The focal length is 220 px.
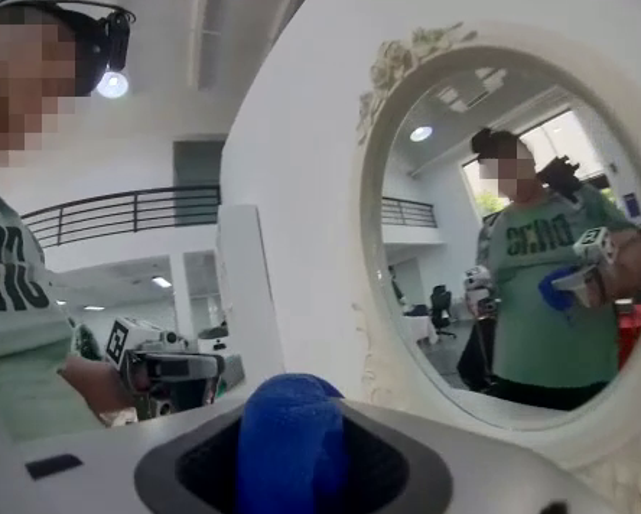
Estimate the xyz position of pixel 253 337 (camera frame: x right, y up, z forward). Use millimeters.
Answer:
(-397, -475, 1192)

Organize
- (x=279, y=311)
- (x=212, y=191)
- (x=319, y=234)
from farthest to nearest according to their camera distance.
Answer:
(x=212, y=191) > (x=279, y=311) > (x=319, y=234)

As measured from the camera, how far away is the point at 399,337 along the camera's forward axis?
0.416 m

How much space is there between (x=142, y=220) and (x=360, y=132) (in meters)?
4.159

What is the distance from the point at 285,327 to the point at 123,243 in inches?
137.54

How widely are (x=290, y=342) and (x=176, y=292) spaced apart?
9.013 feet

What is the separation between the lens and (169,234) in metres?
3.107

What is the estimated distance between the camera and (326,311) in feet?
2.333

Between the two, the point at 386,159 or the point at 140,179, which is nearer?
the point at 386,159

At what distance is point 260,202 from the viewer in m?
1.329

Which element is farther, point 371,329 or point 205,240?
point 205,240

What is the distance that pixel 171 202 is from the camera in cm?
339.9

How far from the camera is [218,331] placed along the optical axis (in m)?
2.386

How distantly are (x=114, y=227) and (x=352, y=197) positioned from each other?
4.274 m

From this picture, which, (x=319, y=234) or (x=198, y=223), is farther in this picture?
(x=198, y=223)

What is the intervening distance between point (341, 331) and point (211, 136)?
5.038 meters

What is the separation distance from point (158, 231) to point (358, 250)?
3781mm

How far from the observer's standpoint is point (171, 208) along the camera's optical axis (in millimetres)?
3374

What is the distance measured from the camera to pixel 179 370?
0.194 metres

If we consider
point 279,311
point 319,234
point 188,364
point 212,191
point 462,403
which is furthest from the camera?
point 212,191

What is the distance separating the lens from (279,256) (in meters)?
1.104

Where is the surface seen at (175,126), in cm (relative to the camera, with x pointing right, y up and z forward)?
(-299.0, 295.2, 383.5)

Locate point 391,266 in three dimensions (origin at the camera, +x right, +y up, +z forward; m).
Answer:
(0.151, -0.018, 0.458)
